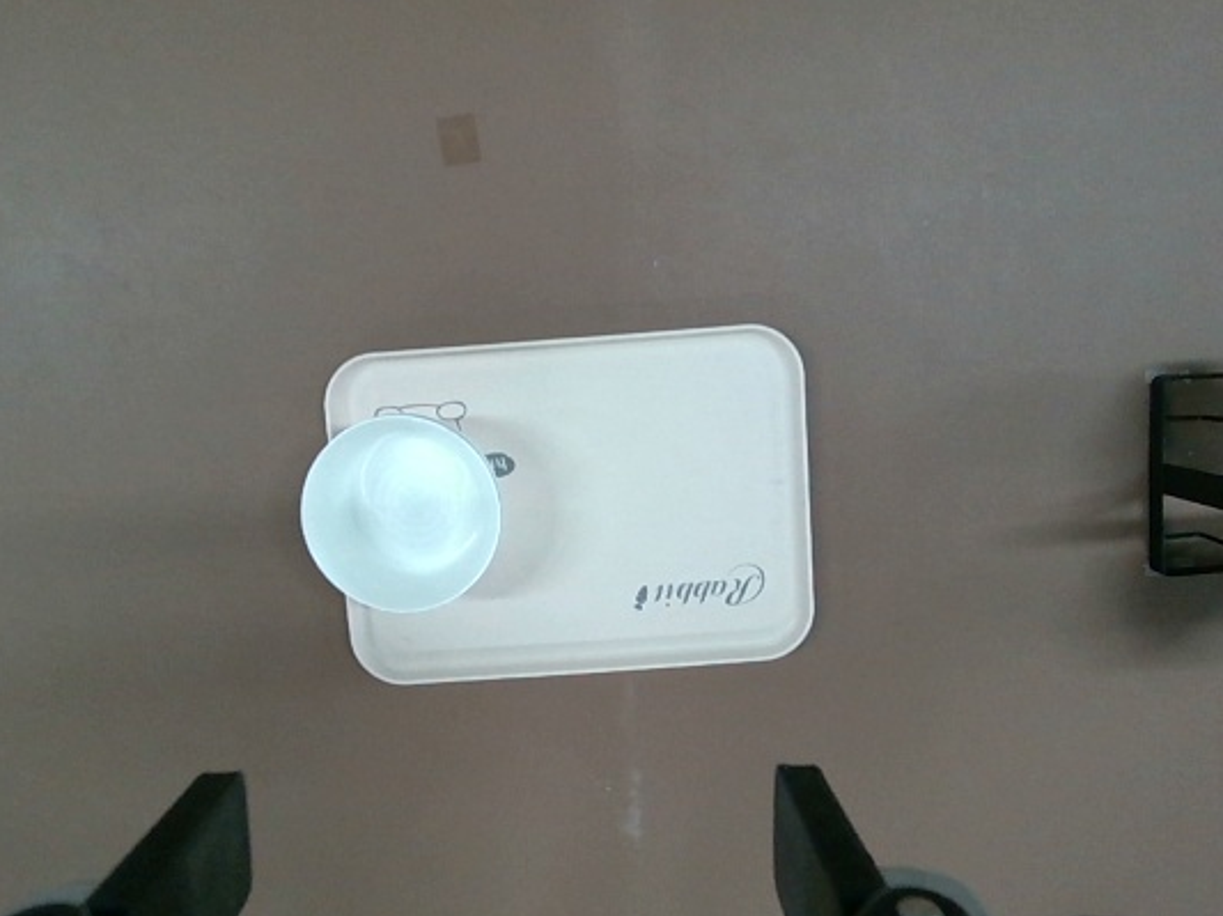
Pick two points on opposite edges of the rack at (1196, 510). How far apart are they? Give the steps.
Real size ≈ 13.3 cm
Edge pixels: (1220, 368), (1220, 572)
Apparent size = 572 − 368 = 204 px
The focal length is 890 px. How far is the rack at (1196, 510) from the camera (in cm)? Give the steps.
Distance = focal length × real size ÷ apparent size = 890 × 13.3 ÷ 204 = 58.0 cm
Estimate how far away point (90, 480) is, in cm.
58.9
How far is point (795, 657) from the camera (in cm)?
59.6
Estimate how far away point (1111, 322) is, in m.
0.56
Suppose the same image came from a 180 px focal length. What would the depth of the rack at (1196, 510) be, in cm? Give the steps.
Distance = focal length × real size ÷ apparent size = 180 × 13.3 ÷ 204 = 11.7 cm
